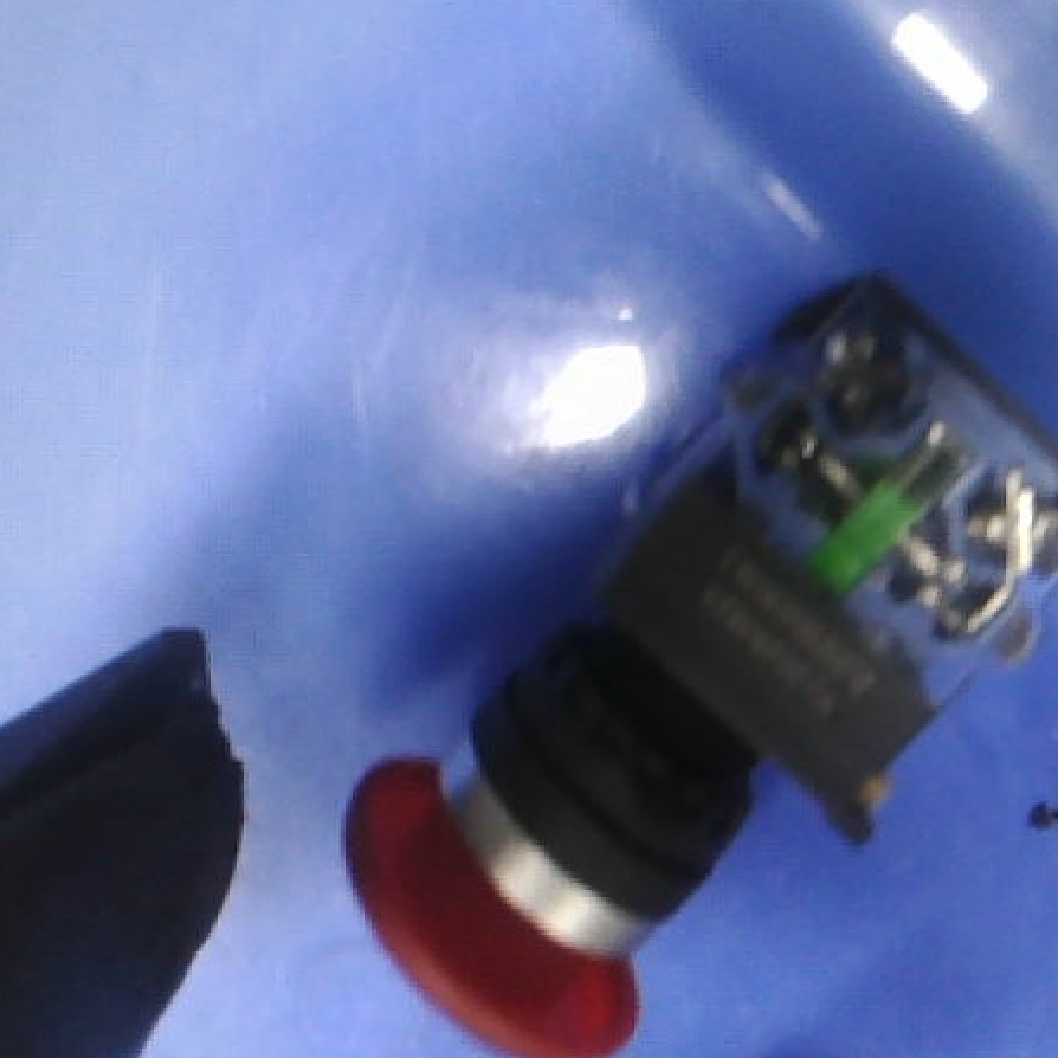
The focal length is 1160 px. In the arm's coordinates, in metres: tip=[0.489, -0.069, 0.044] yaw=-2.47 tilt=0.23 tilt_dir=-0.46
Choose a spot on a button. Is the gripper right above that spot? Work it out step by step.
Button: pixel (694, 732)
Spot straight below the gripper: (664, 800)
Gap right in the image ~ 0.003 m
Gap up in the image ~ 0.010 m
Image right, in the arm's axes = (cos(yaw), sin(yaw)) = (cos(-2.47), sin(-2.47)) = (-0.783, -0.622)
Image up, in the arm's axes = (-sin(yaw), cos(yaw)) = (0.622, -0.783)
Move = gap right * image right + gap up * image up = 0.003 * (-0.783, -0.622) + 0.010 * (0.622, -0.783) = (0.004, -0.010) m
New position = tip + move = (0.489, -0.069) + (0.004, -0.010) = (0.493, -0.079) m
Length of the move = sqrt(0.004**2 + (-0.010)**2) = 0.011 m
Lined up (within 0.02 m)? 0.011 < 0.02, so yes
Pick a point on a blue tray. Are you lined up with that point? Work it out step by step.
Blue tray: pixel (266, 256)
Spot straight below the gripper: (664, 800)
Gap right in the image ~ -0.046 m
Gap up in the image ~ 0.052 m
Image right, in the arm's axes = (cos(yaw), sin(yaw)) = (cos(-2.47), sin(-2.47)) = (-0.783, -0.622)
Image up, in the arm's axes = (-sin(yaw), cos(yaw)) = (0.622, -0.783)
Move = gap right * image right + gap up * image up = -0.046 * (-0.783, -0.622) + 0.052 * (0.622, -0.783) = (0.068, -0.012) m
New position = tip + move = (0.489, -0.069) + (0.068, -0.012) = (0.557, -0.081) m
Length of the move = sqrt(0.068**2 + (-0.012)**2) = 0.069 m
Lined up (within 0.02 m)? 0.069 >= 0.02, so no
